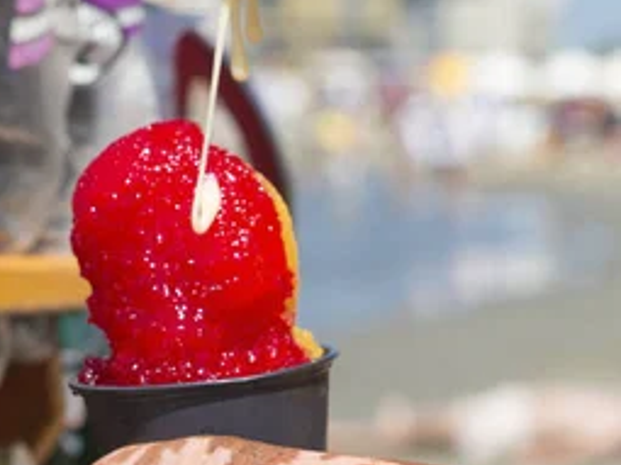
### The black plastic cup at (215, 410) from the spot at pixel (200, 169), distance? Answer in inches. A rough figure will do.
3 in

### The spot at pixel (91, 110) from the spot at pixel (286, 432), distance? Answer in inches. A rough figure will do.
15 in

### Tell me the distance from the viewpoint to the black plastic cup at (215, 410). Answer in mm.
874 mm

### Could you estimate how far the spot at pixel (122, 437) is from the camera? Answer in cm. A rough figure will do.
89 cm

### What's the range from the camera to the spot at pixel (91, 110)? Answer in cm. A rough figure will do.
123 cm

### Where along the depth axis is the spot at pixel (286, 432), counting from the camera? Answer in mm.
887 mm

